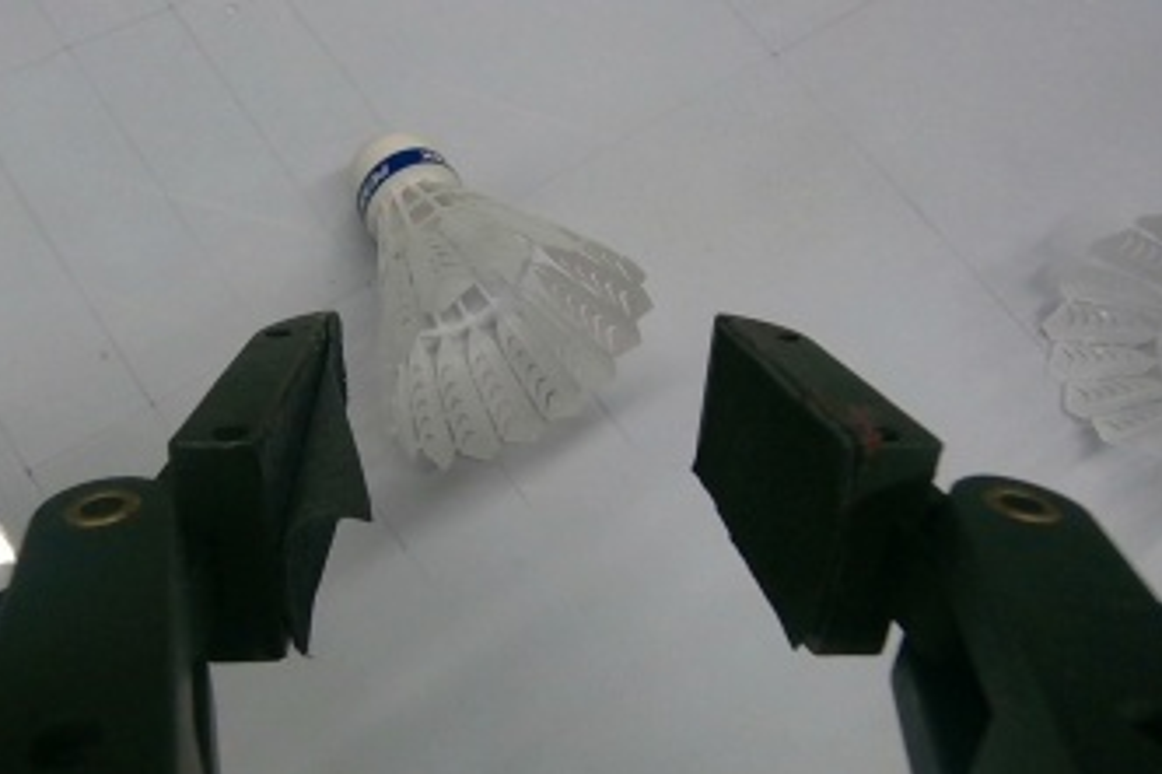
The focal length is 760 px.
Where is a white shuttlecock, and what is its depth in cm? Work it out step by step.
Pixel: (1135, 327)
Endpoints: (1137, 222), (1137, 439)
Span in pixels = 439 - 222 = 217 px
Physical span: about 6.0 cm
Distance = focal length * physical span / span in pixels = 760 * 6.0 / 217 = 21.0 cm
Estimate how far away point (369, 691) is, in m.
0.163
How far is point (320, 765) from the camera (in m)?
0.157
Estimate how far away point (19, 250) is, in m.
0.183
